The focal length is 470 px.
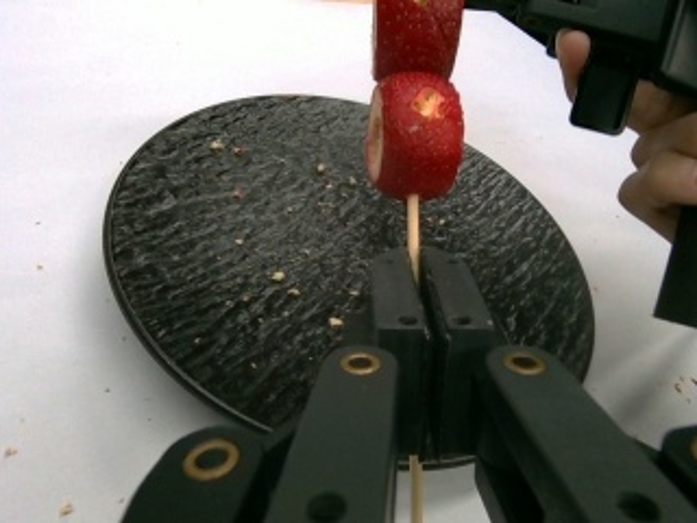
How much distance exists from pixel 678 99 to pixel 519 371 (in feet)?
0.444

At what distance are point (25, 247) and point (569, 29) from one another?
21.1 cm

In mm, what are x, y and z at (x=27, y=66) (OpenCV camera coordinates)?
(-174, -106, 261)

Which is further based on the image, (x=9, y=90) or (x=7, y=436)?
(x=9, y=90)

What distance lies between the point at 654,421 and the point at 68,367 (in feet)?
0.757

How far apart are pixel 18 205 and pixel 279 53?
214 millimetres

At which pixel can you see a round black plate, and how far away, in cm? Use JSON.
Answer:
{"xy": [231, 251], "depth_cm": 19.1}

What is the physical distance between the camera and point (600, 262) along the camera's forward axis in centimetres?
27.0

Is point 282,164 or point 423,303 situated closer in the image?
point 423,303

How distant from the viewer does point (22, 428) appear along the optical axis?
5.55 inches

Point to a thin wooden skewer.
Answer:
(410, 223)

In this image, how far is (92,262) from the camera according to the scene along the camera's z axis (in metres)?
0.186

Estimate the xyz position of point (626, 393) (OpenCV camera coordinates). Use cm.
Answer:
(12.5, 5.9, 20.7)

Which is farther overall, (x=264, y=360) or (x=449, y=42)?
(x=264, y=360)

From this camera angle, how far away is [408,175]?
9.9cm

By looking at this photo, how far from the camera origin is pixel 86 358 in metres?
0.160

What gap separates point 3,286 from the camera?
170 mm

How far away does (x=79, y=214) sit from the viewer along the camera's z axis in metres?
0.200

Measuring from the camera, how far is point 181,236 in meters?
0.185
